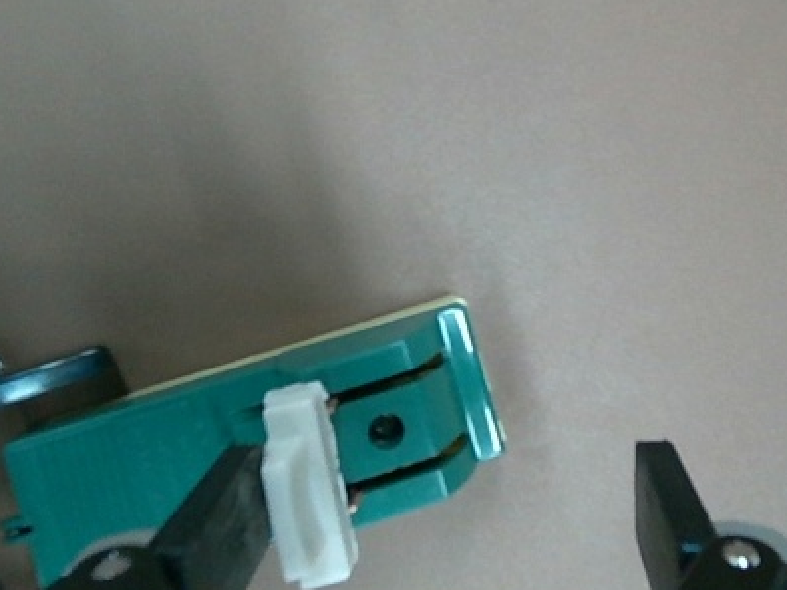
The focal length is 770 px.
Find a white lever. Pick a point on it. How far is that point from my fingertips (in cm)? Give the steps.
Where the fingertips would meet: at (453, 485), depth: about 16.4 cm
White lever: at (305, 511), depth: about 14.4 cm
Forward = object depth - fingertip depth = 14.4 - 16.4 = -2.0 cm
Right of the fingertips: about -2.6 cm
Down from the fingertips: about -0.2 cm
Total distance = sqrt(forward^2 + right^2 + down^2) = sqrt((-2.0)^2 + (-2.6)^2 + (-0.2)^2) = 3.3 cm
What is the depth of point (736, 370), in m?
0.253
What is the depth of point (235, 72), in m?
0.232
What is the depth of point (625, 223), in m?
0.250
